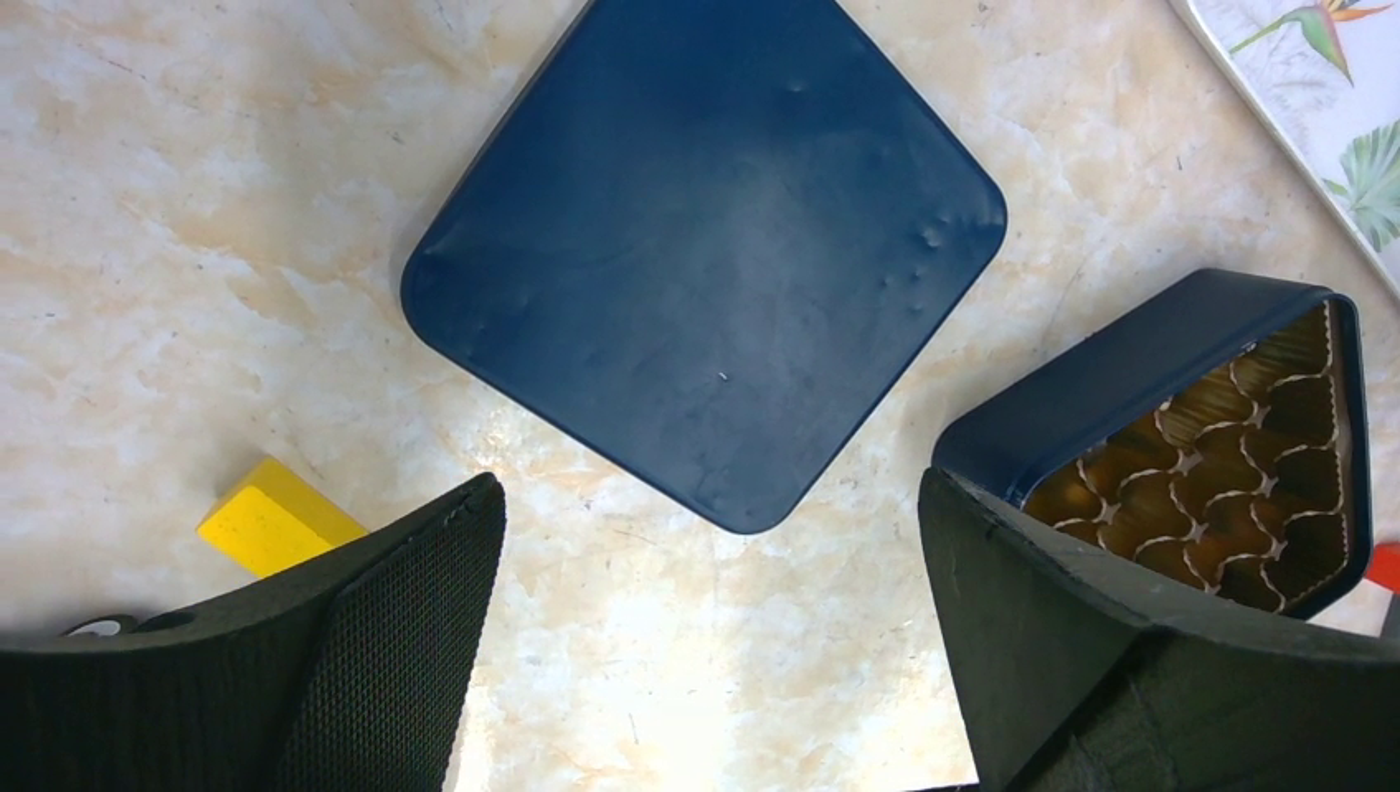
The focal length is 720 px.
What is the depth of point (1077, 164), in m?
0.31
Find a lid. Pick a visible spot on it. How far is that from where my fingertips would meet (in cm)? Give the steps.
Where the fingertips would meet: pixel (711, 489), depth ~ 14.9 cm
Lid: pixel (702, 248), depth ~ 26.9 cm
Forward = object depth - fingertip depth = 26.9 - 14.9 = 12.0 cm
Right of the fingertips ~ -0.3 cm
Down from the fingertips ~ -7.5 cm
Straight-line distance = sqrt(forward**2 + right**2 + down**2) = sqrt(12.0**2 + (-0.3)**2 + (-7.5)**2) = 14.2 cm
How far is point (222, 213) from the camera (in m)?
0.23
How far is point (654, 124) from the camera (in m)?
0.25
